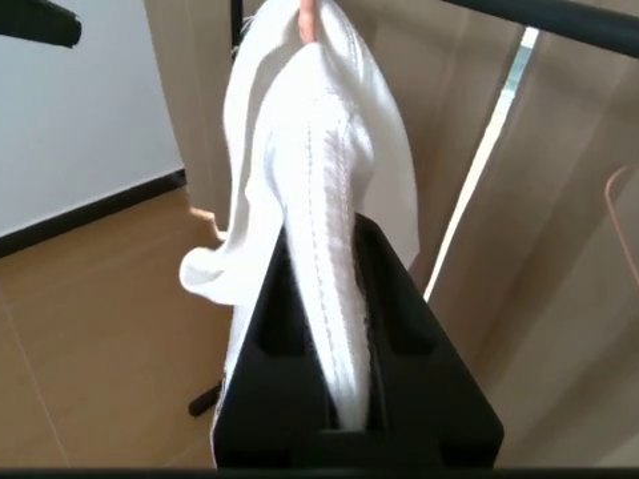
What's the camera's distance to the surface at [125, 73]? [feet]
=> 5.2 feet.
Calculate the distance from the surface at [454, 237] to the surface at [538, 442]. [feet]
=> 1.7 feet.
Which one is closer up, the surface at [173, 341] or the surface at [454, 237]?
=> The surface at [454, 237].
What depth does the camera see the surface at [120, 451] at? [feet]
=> 3.9 feet.
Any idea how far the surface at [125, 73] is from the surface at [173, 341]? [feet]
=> 3.3 feet.
